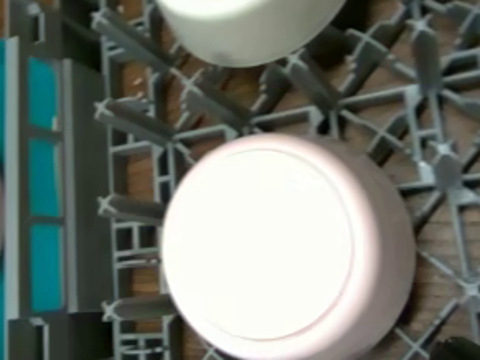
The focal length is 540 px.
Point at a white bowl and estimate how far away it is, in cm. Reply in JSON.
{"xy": [287, 235], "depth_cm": 21.9}
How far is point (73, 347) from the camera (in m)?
0.307
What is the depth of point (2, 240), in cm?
40.7
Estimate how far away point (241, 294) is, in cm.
22.5
